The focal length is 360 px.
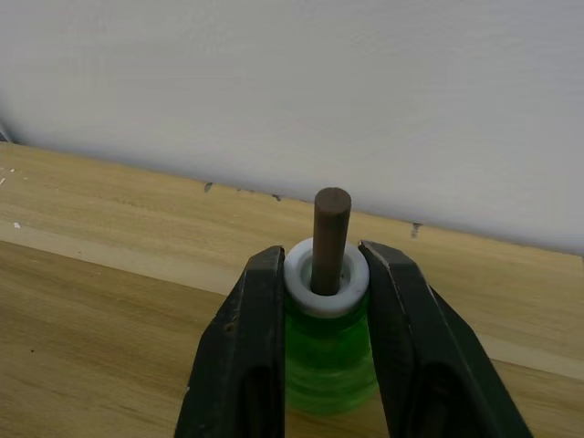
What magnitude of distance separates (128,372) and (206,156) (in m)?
0.109

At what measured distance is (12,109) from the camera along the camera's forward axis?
0.200m

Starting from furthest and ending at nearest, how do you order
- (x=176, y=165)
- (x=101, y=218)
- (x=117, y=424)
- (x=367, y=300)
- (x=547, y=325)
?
1. (x=176, y=165)
2. (x=101, y=218)
3. (x=547, y=325)
4. (x=117, y=424)
5. (x=367, y=300)

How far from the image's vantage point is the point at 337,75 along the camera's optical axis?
5.41 inches

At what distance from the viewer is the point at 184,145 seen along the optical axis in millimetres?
187

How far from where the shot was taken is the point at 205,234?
0.157m

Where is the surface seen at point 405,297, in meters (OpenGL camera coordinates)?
(0.022, -0.015, -0.070)

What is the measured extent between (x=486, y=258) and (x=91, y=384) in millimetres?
159

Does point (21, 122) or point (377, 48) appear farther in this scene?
point (21, 122)

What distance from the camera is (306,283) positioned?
3.43 inches

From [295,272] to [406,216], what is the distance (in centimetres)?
11.4

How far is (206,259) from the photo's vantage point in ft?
0.491

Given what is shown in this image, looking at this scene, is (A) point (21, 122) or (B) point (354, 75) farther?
(A) point (21, 122)

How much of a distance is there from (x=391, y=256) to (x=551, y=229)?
12.5cm

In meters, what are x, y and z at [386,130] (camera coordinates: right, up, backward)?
(0.039, 0.038, -0.149)

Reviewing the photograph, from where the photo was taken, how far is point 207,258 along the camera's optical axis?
150 mm

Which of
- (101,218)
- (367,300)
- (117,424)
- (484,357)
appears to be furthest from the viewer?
(101,218)

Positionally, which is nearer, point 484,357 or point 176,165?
point 484,357

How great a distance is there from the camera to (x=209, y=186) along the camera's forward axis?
176 millimetres

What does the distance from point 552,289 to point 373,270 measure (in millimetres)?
105

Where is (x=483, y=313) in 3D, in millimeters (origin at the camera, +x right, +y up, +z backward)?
(73, -35, -136)

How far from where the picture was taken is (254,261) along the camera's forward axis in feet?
0.276

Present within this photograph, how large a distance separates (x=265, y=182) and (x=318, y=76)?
67mm
